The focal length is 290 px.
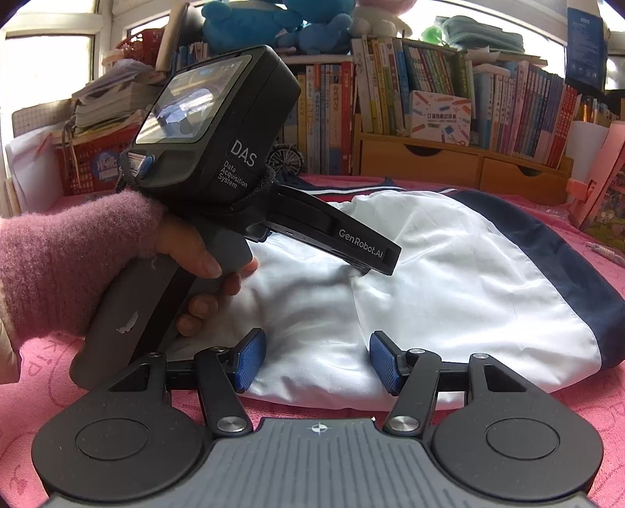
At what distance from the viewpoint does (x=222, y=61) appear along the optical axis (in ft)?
0.358

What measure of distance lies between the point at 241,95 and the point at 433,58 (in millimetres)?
565

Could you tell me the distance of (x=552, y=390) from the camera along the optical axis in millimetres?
113

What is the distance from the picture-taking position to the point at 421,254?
0.209 m

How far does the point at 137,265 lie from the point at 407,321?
0.483 feet

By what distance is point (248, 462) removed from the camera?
0.045 m

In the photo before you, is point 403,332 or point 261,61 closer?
point 261,61

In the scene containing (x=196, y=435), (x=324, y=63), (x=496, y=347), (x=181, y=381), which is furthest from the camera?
(x=324, y=63)

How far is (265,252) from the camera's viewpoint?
0.217m

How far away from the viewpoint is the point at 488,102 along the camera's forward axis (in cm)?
43.6

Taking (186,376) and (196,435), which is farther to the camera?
(186,376)

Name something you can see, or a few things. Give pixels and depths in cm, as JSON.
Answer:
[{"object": "jacket", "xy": [449, 273], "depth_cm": 19.4}, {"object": "pink sleeve", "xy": [70, 265], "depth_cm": 9.0}]

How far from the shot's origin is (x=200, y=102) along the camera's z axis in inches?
4.13

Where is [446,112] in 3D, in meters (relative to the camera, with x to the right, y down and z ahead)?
(0.233, -0.289, 0.445)

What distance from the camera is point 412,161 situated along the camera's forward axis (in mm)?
492

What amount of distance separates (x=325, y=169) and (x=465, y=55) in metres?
0.396

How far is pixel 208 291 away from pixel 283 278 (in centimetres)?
5.5

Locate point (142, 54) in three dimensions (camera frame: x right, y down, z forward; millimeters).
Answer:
(-371, -451, 402)
